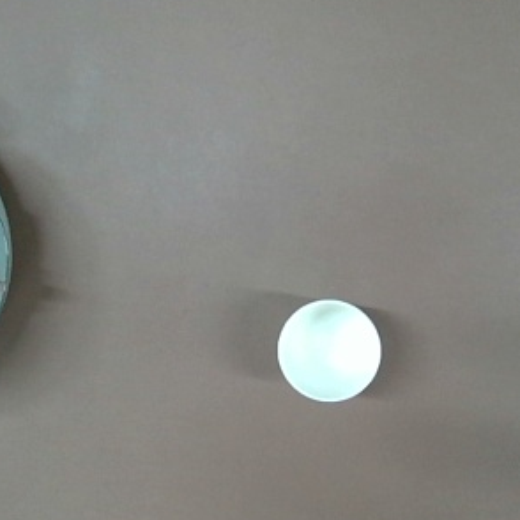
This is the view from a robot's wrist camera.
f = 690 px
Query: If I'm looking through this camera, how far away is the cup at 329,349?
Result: 53 centimeters
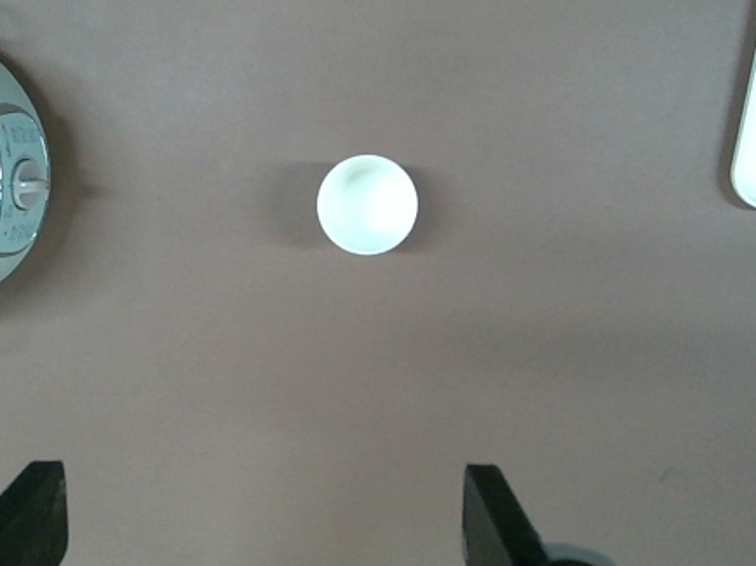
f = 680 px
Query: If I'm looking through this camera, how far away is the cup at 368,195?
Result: 53 centimeters
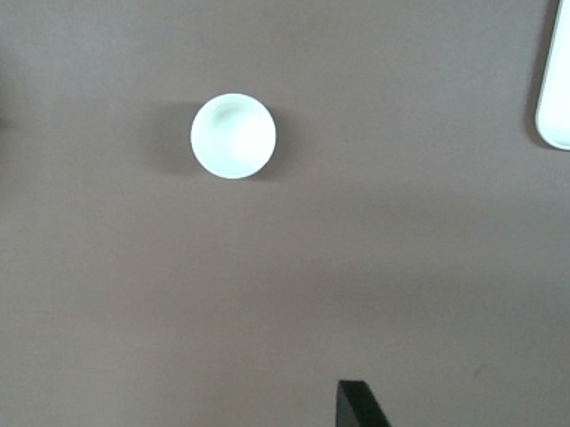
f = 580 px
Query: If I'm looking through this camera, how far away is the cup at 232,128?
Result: 54 centimeters
